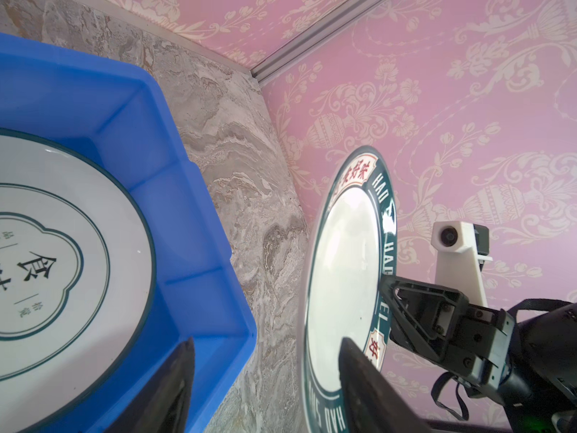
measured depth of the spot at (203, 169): 35.9 cm
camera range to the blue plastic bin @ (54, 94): 15.1 cm
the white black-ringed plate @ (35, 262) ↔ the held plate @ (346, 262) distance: 22.3 cm
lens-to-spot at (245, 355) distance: 20.5 cm
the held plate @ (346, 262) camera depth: 18.8 cm
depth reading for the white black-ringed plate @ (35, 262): 15.6 cm
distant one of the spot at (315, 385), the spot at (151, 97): the spot at (151, 97)
